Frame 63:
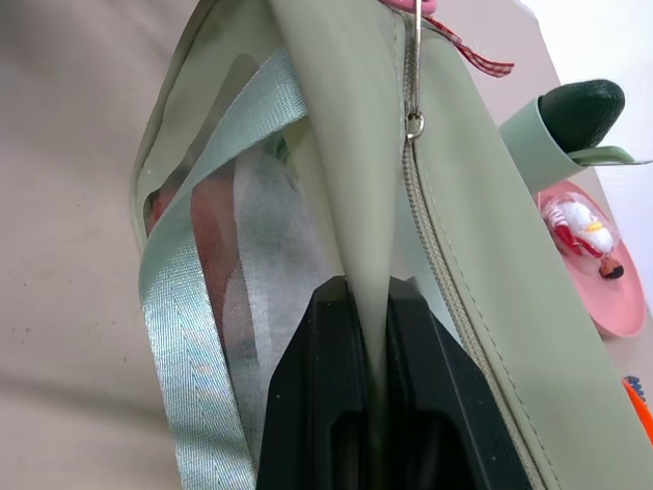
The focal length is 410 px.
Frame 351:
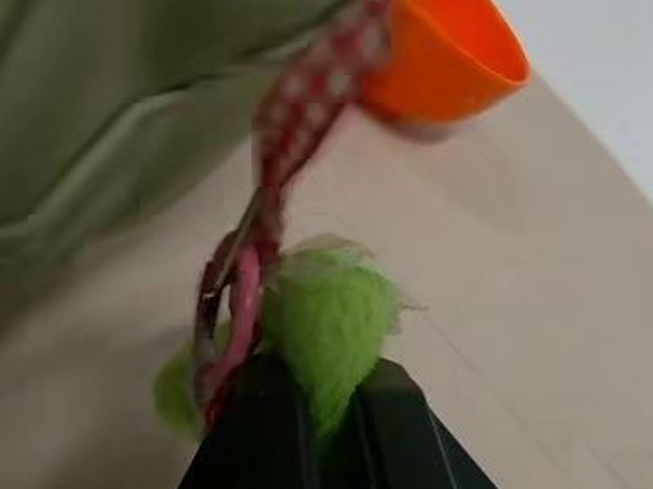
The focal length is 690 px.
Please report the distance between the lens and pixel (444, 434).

I'd say 0.074 meters.

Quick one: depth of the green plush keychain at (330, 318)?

Its depth is about 0.079 meters.

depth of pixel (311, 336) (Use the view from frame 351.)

Its depth is about 0.078 meters.

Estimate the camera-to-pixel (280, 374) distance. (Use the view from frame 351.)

The camera is 0.077 meters from pixel (280, 374).

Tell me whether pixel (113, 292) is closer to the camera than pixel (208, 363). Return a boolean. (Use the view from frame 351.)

false

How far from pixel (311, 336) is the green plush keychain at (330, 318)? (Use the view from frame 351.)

~0.003 meters

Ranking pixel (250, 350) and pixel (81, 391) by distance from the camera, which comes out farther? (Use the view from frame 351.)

The farther one is pixel (81, 391).

